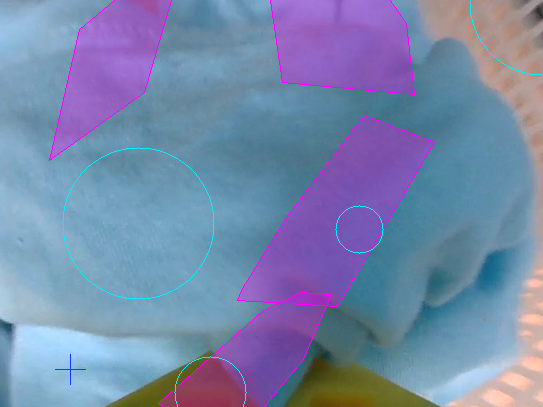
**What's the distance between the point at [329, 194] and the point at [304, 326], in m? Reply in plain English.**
Straight-line distance, the point at [329, 194] to the point at [304, 326]: 0.023 m.

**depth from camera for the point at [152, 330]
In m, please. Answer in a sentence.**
The camera is separated from the point at [152, 330] by 0.076 m.

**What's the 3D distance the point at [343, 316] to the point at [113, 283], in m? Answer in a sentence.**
The point at [113, 283] lies at a distance from the point at [343, 316] of about 0.040 m.

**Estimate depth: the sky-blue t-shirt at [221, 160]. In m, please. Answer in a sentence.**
From the viewpoint of this photo, the sky-blue t-shirt at [221, 160] is 0.080 m away.

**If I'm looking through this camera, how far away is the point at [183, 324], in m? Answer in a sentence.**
The picture puts the point at [183, 324] at a depth of 0.075 m.

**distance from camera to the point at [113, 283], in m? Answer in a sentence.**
In this image, the depth of the point at [113, 283] is roughly 0.077 m.

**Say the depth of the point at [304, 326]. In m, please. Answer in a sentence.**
The point at [304, 326] appears at a camera distance of 0.074 m.

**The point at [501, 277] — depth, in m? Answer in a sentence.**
From the lens, the point at [501, 277] is about 0.102 m away.

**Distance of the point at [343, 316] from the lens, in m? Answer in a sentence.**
The point at [343, 316] sits 0.075 m from the camera.

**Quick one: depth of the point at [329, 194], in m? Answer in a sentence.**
From where the picture was taken, the point at [329, 194] is about 0.078 m away.

